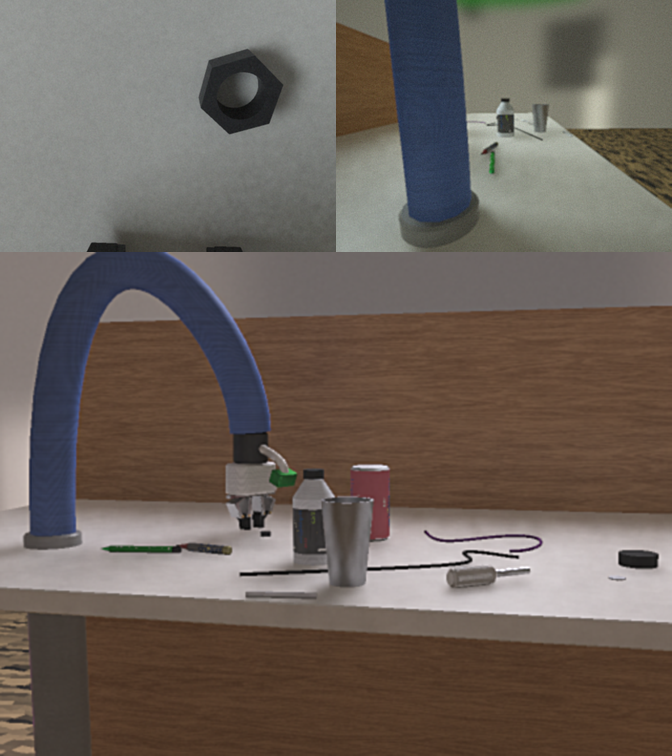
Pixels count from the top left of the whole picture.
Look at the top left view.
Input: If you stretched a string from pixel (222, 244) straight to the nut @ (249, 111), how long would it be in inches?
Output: 1.7 in.
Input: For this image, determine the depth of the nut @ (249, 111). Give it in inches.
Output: 3.4 in.
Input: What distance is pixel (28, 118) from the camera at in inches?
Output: 3.7 in.
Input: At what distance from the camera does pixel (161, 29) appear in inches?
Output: 3.4 in.
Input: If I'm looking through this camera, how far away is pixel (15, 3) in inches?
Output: 3.3 in.
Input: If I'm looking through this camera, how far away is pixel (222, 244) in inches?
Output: 4.2 in.
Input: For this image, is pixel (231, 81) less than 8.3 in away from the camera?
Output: Yes.
